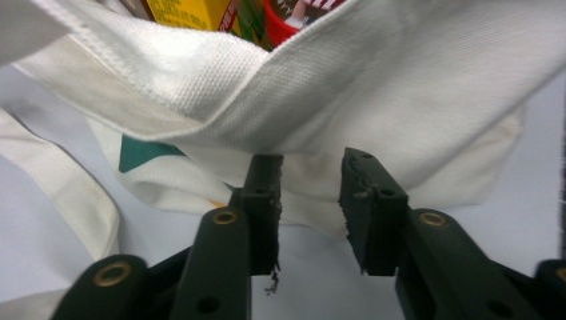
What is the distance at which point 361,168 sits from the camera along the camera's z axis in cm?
8.9

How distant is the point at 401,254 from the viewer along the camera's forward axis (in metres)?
0.07

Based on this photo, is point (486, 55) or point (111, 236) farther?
point (111, 236)

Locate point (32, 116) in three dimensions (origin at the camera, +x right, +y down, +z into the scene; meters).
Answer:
(-0.178, -0.031, 0.205)

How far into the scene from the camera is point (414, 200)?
0.14 m

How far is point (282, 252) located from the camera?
15.1cm

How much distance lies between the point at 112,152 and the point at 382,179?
0.17 m

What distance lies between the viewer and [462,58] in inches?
3.54

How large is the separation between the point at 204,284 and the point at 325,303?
0.10 m

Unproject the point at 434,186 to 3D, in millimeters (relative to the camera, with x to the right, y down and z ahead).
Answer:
(77, 13, 146)

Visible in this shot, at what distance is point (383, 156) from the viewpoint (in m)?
0.11

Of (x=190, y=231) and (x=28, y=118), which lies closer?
(x=190, y=231)

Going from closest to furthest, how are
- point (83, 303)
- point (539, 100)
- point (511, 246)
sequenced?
1. point (83, 303)
2. point (511, 246)
3. point (539, 100)

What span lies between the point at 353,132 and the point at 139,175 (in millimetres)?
112

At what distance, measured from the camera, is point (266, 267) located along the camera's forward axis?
7.9 cm

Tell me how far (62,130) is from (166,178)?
0.11 m

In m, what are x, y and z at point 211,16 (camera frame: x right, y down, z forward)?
(-0.032, -0.065, 0.131)

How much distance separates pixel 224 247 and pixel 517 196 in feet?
0.57

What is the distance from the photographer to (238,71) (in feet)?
0.24

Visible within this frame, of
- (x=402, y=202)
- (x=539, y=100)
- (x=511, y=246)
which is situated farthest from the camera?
(x=539, y=100)

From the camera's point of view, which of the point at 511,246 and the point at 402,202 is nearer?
the point at 402,202

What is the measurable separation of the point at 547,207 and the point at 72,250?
257 mm

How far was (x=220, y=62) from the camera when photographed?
71 mm
